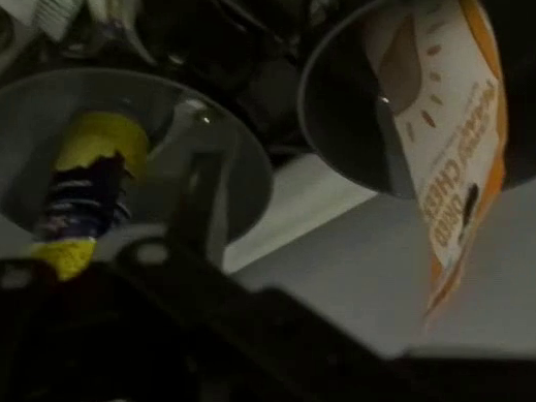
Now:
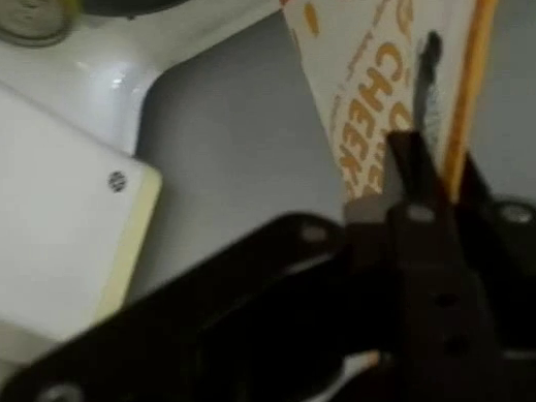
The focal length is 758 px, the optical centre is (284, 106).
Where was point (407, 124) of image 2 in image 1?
moved
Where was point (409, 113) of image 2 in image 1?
moved
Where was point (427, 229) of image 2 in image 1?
on the gripper
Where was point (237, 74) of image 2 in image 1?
[286, 295]
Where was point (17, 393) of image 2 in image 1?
on the gripper
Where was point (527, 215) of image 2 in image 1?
on the gripper
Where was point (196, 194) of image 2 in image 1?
out of view
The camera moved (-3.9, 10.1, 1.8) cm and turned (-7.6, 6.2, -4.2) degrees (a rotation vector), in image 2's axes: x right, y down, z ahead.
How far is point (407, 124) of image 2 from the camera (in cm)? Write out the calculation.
Match in image 1: it moved, so can't triangulate
Depth ~ 16.7 cm
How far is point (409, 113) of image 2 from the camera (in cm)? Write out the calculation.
Match in image 1: it moved, so can't triangulate
Depth ~ 16.6 cm
